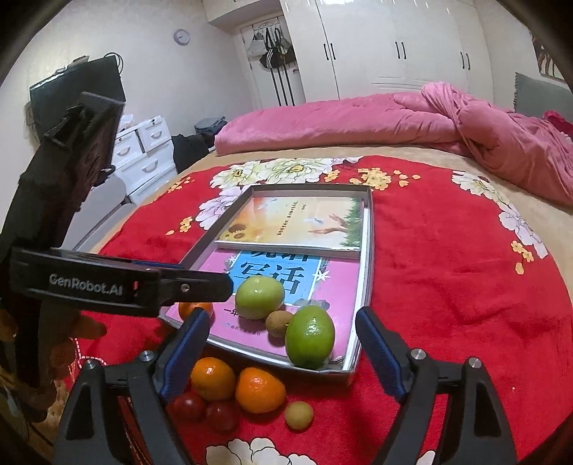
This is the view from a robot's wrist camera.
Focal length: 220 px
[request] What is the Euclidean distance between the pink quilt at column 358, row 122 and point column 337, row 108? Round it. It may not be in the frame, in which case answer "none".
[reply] 14 cm
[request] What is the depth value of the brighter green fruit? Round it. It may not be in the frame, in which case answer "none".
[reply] 15 cm
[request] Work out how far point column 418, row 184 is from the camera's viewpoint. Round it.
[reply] 34 cm
